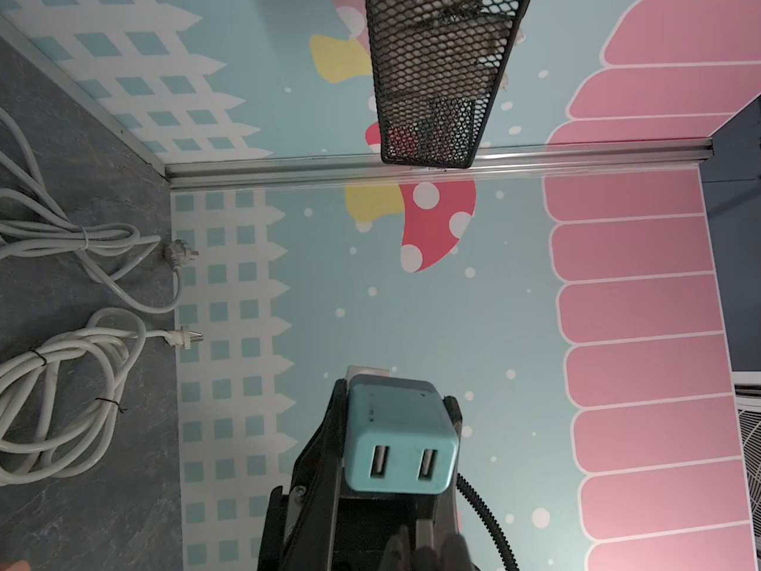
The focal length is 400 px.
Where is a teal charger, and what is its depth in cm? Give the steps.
Pixel: (401, 443)
Edge pixels: (346, 432), (460, 442)
Apparent size = √((460 − 346)² + (442 − 432)²) = 114 px
Real size ≈ 4.3 cm
Depth = focal length × real size / apparent size = 400 × 4.3 / 114 = 15.1 cm
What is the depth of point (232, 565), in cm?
62.6
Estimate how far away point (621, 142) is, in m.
0.71
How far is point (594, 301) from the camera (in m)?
0.70
